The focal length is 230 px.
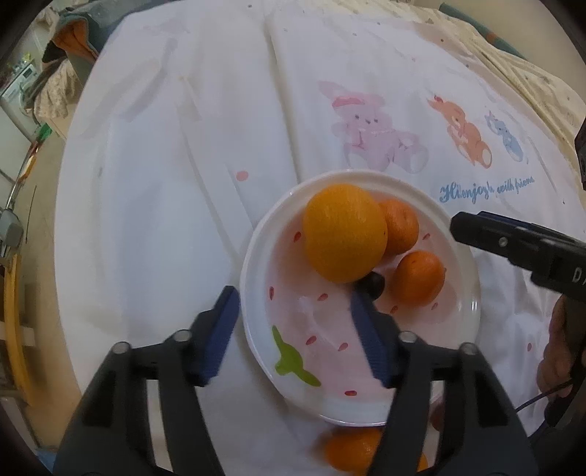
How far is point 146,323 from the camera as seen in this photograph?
0.121 meters

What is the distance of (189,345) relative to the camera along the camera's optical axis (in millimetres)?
71

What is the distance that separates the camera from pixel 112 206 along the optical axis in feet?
0.441

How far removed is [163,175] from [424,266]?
0.224m

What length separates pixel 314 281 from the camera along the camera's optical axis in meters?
0.165

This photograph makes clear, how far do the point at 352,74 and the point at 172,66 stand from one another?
0.259 meters

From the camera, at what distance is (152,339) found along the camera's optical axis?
0.387 feet

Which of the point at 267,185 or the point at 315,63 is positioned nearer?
the point at 267,185

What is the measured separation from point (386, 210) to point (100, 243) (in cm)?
22.3

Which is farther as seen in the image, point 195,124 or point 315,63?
point 315,63

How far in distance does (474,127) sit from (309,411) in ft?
1.396

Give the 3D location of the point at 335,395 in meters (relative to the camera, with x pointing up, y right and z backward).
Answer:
(-0.106, 0.027, -0.120)

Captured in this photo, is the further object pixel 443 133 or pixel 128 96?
pixel 443 133

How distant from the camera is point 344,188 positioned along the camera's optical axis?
13.4 centimetres

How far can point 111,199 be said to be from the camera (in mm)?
136

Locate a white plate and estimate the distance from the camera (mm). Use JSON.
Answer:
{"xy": [252, 277], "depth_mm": 142}

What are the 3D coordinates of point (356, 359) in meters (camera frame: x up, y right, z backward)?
(-0.092, 0.046, -0.144)

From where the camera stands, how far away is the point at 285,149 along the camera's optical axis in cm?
19.7

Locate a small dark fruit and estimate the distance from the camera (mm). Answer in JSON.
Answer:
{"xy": [374, 284], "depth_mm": 154}
